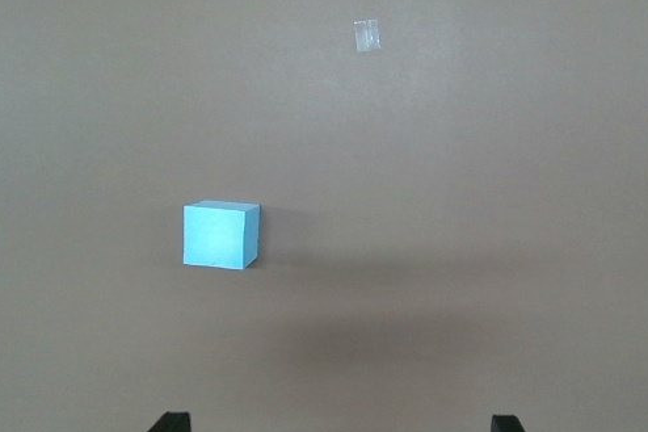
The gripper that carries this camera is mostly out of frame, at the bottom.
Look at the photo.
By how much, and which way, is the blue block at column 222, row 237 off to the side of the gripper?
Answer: Best guess: 14.2 cm to the left.
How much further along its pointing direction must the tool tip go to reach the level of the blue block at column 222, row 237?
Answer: It's 34.3 cm.
